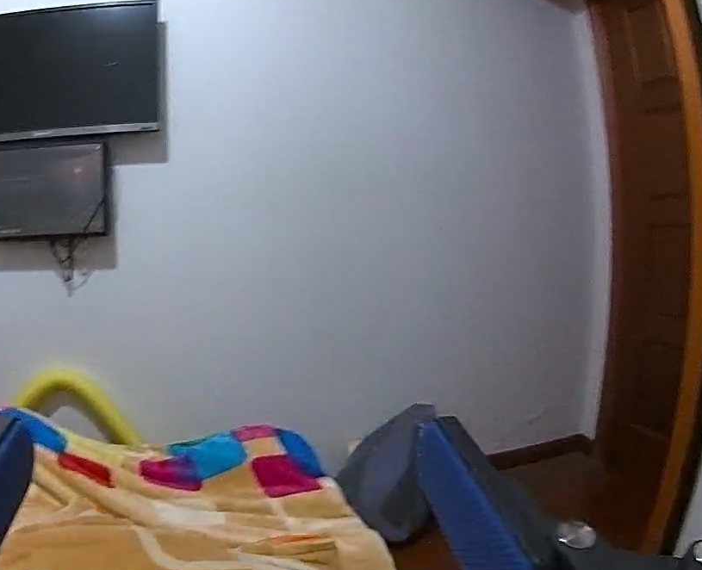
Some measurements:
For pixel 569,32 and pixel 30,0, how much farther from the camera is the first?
around 0.65 meters
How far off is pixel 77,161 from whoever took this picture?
around 1.38 meters
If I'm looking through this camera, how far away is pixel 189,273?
around 1.59 meters
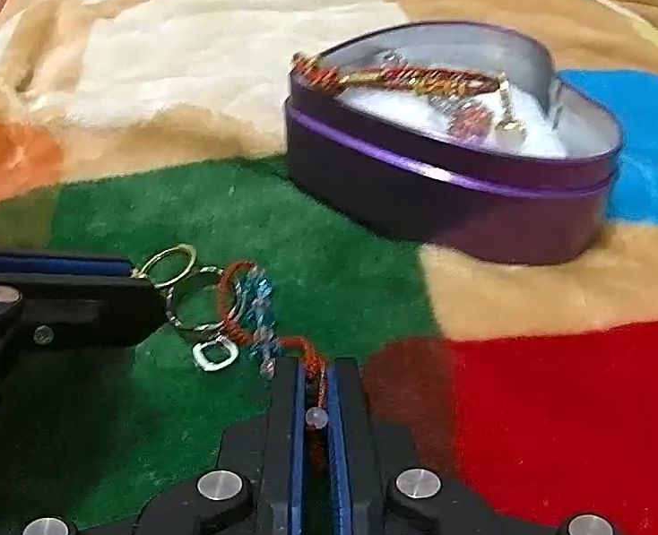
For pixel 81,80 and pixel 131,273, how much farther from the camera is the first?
around 0.10 meters
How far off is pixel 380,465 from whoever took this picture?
around 0.09 meters
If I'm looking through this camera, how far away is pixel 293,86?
around 0.16 meters
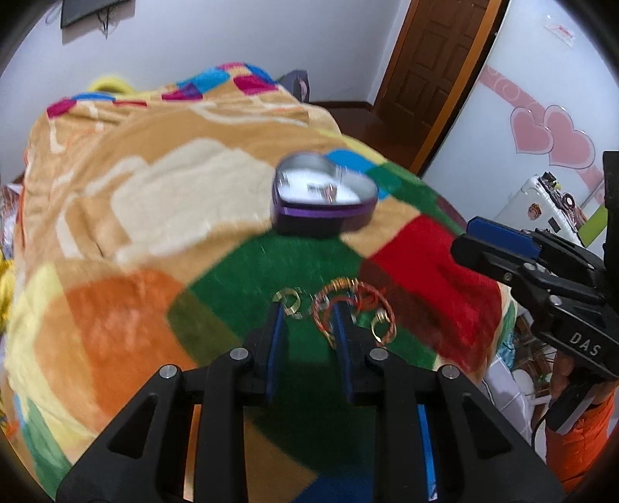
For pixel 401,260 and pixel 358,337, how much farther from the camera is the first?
around 0.11 meters
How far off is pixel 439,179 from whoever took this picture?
around 1.09 meters
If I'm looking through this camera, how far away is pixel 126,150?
around 0.22 meters
